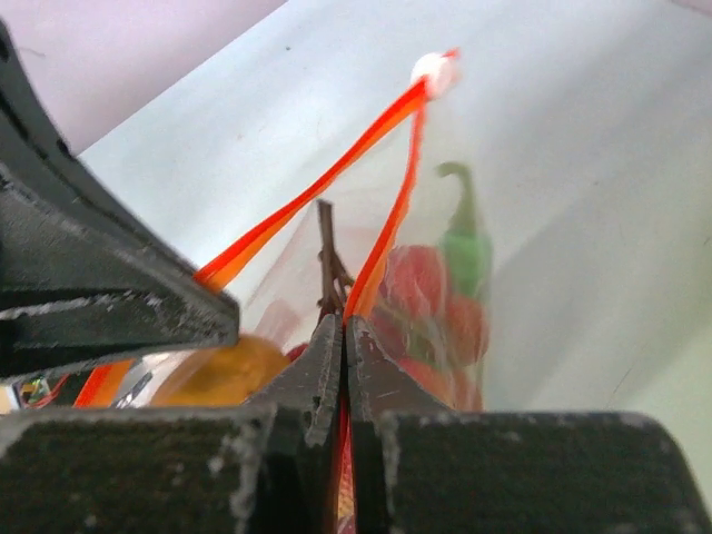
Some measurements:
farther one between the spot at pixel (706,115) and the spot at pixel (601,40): the spot at pixel (601,40)
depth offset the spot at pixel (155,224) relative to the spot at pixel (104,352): 0.414 meters
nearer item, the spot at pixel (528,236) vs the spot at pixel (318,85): the spot at pixel (528,236)
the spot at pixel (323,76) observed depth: 0.619 meters
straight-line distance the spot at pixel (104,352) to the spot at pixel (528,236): 0.393 meters
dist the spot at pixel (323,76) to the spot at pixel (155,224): 0.283 meters
